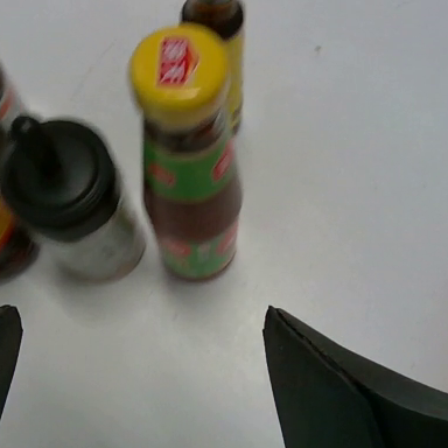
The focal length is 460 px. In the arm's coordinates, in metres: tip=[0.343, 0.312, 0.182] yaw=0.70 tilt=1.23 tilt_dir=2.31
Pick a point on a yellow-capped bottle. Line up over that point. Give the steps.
Yellow-capped bottle: at (183, 156)
Going straight down, the gripper lands at: (177, 374)
Error right in the picture ≈ 0.015 m
Error up in the picture ≈ 0.062 m
Picture right, in the arm's axes = (cos(yaw), sin(yaw)) = (cos(0.70), sin(0.70)) = (0.765, 0.644)
Picture up, in the arm's axes = (-sin(yaw), cos(yaw)) = (-0.644, 0.765)
Move = error right · picture right + error up · picture up = 0.015 · (0.765, 0.644) + 0.062 · (-0.644, 0.765) = (-0.028, 0.057) m
Target = tip + move = (0.343, 0.312) + (-0.028, 0.057) = (0.315, 0.369) m
Distance to move = √((-0.028)² + 0.057²) = 0.064 m
Lined up before moving (within 0.02 m)? 0.064 ≥ 0.02, so no
